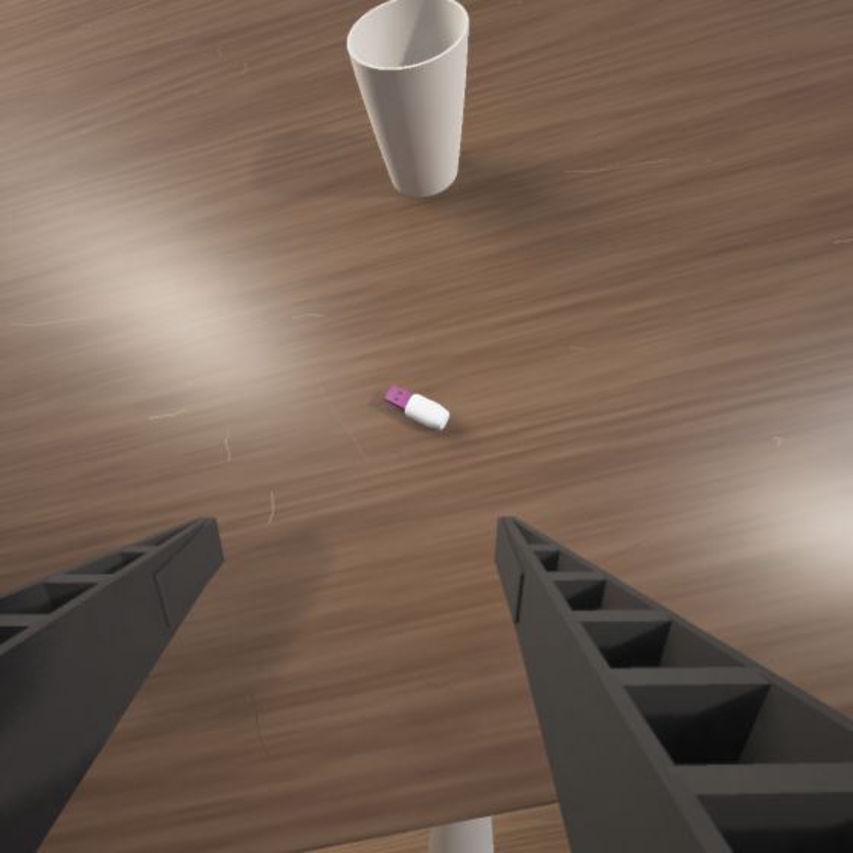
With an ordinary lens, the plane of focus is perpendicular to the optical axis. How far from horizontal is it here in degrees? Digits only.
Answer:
20
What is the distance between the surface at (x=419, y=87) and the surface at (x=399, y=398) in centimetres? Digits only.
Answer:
14.2
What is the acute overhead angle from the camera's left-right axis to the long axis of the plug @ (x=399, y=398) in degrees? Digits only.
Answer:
29
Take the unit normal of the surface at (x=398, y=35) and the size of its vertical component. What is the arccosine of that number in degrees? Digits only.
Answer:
85
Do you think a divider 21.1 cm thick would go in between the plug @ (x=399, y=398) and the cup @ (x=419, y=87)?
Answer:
No.
